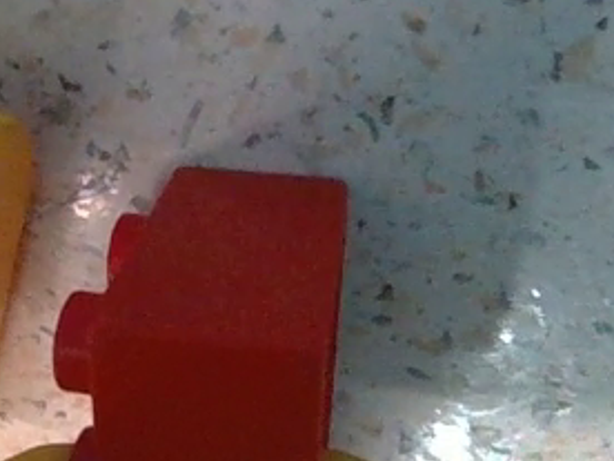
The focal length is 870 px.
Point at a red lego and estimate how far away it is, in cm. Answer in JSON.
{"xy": [205, 355], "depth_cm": 6.9}
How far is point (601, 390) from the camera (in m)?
0.099
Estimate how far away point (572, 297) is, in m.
0.095
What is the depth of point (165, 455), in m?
0.073
